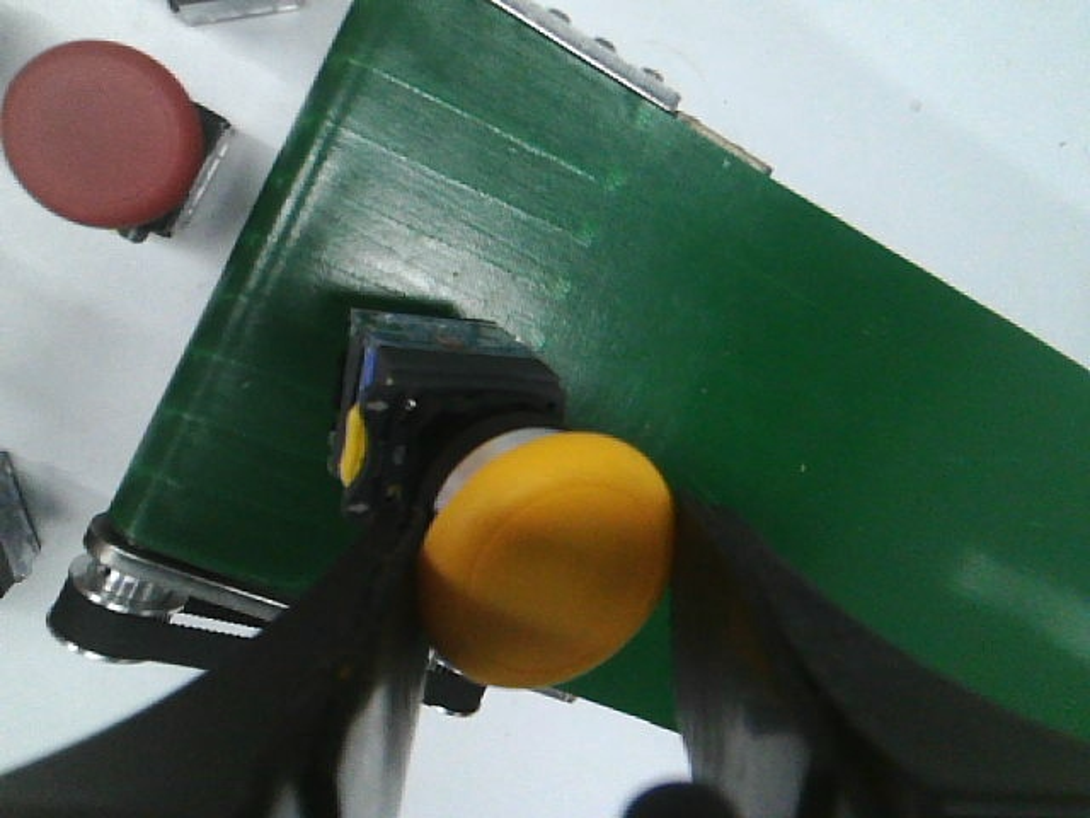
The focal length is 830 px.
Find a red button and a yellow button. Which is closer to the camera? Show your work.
Red button: at (99, 126), depth ≈ 17.3 cm
Yellow button: at (547, 558), depth ≈ 11.5 cm
Depths: 11.5 < 17.3
Closer: yellow button
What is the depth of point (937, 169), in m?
0.313
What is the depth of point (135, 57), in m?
0.174
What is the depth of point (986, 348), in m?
0.247
